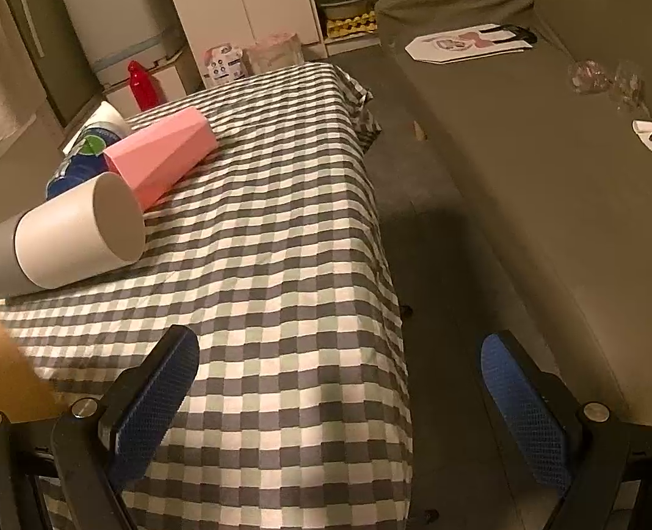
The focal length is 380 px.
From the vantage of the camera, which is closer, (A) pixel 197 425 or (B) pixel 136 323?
(A) pixel 197 425

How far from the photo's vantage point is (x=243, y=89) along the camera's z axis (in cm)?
44.7

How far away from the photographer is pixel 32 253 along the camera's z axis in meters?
0.226

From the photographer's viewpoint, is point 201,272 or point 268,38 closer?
point 201,272

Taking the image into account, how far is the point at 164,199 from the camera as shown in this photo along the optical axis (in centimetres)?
31.3

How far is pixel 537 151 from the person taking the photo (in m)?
0.545

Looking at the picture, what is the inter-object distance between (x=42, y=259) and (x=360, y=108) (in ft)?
1.221

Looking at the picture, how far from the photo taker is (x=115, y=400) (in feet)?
0.244

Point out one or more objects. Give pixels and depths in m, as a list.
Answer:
- grey-and-white cup (61, 243): 0.223 m
- pink faceted cup (162, 155): 0.292 m
- blue printed cup (79, 158): 0.287 m
- table (281, 256): 0.232 m
- grey sofa (616, 182): 0.456 m

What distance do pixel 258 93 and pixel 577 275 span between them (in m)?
0.460

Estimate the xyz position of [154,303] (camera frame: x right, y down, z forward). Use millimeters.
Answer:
(-115, 28, 234)

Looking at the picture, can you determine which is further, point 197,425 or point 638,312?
point 638,312

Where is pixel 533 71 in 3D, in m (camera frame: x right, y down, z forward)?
(0.495, -0.452, 0.711)

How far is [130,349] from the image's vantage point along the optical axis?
212 millimetres

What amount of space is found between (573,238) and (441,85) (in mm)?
501

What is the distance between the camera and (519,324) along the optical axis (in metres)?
0.716

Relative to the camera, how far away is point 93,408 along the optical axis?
0.071 meters

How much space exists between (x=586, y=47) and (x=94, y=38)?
2.165 meters
